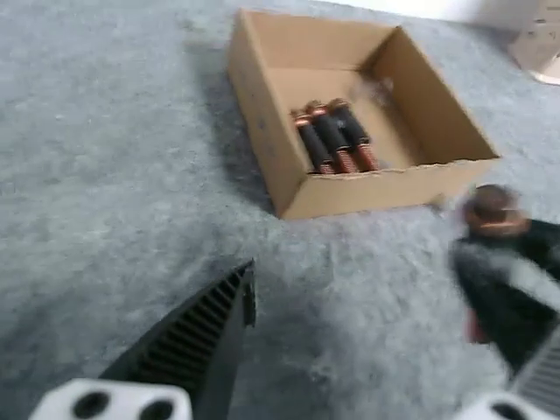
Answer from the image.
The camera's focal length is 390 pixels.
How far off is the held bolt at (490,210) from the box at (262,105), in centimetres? 16.8 cm
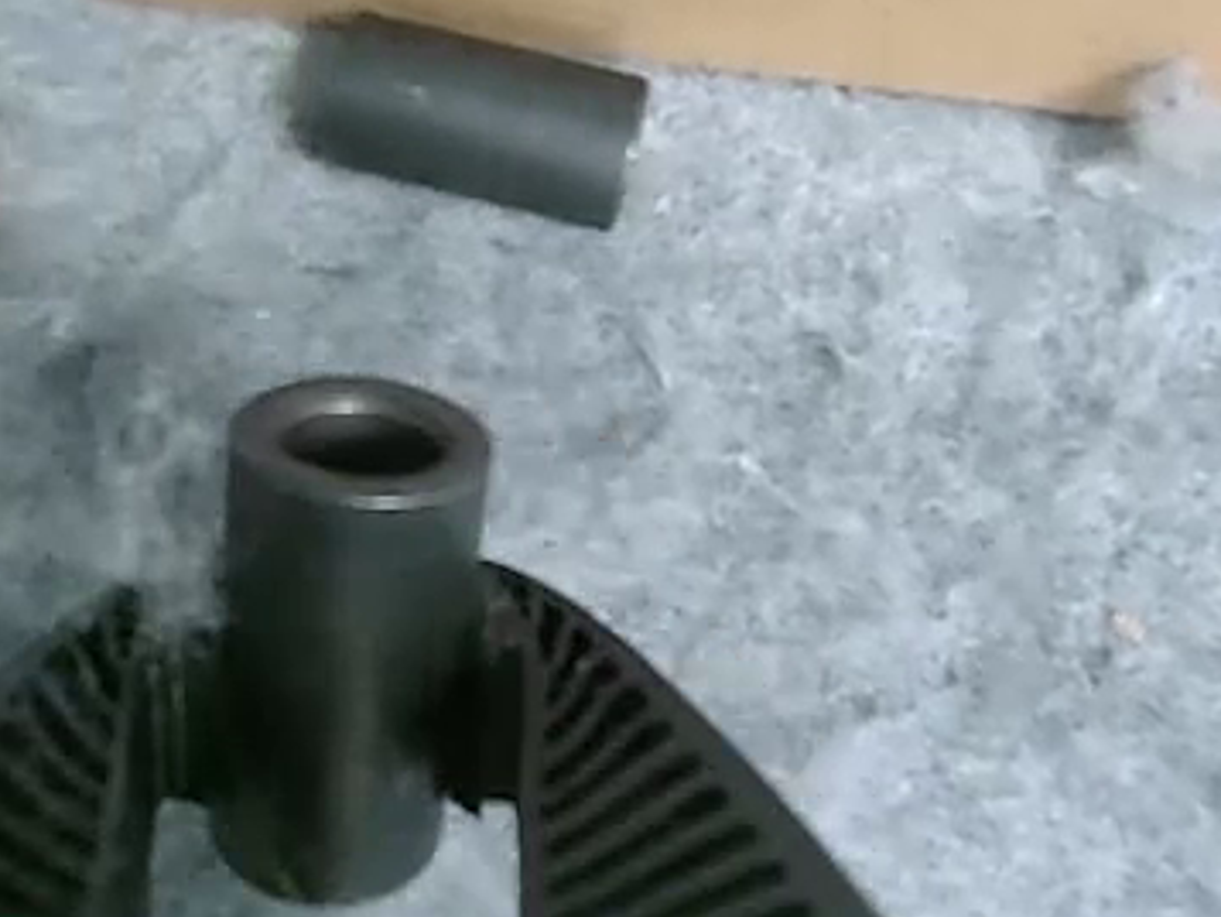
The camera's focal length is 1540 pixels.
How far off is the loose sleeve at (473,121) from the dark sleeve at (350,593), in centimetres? 7.4 cm
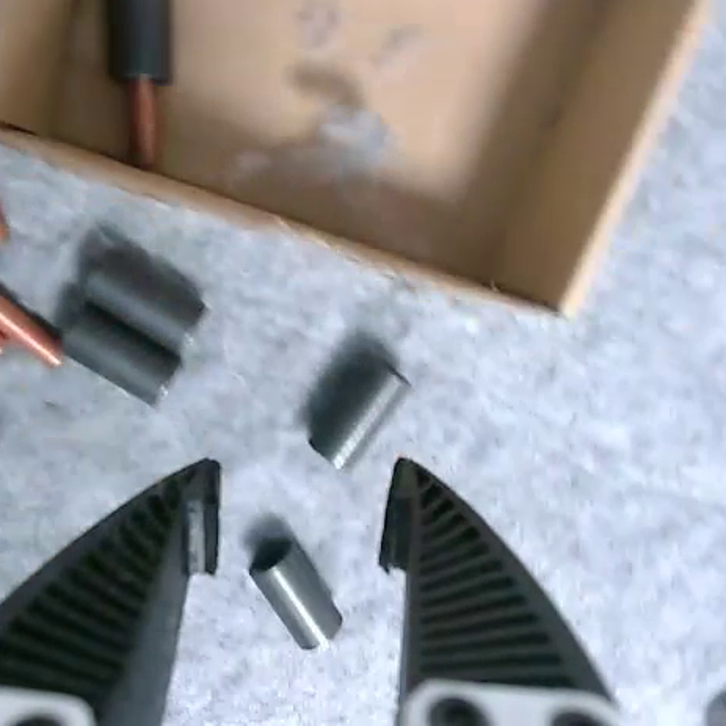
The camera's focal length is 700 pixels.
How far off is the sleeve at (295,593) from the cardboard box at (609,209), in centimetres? 14.5 cm
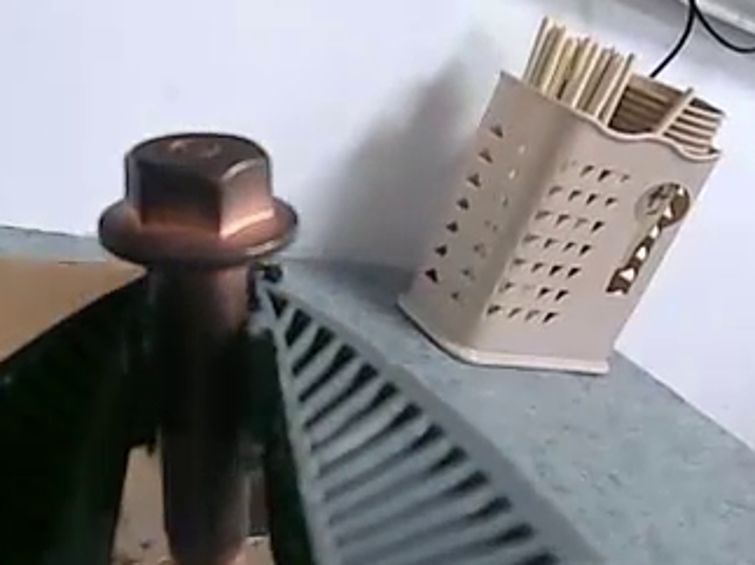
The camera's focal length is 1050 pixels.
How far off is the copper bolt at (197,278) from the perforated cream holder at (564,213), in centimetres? 51.8 cm
